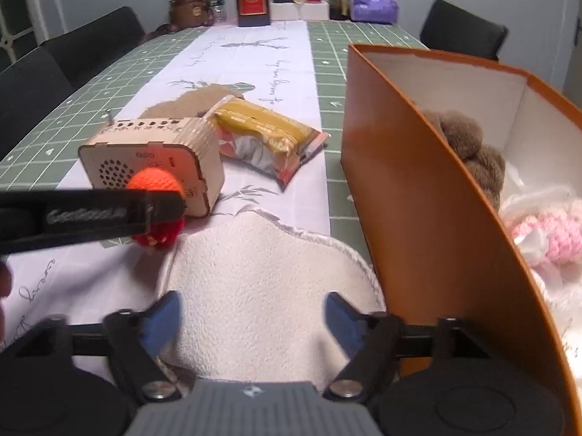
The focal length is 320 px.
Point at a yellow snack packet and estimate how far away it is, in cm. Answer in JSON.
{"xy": [254, 134], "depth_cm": 28.2}
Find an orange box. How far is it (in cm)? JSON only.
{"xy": [444, 254], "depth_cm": 11.7}
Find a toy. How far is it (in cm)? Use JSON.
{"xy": [152, 179], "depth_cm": 20.0}
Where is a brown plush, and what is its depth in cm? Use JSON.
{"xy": [461, 131], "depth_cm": 13.8}
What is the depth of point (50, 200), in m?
0.09
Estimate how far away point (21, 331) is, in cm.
18.9
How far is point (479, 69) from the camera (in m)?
0.22
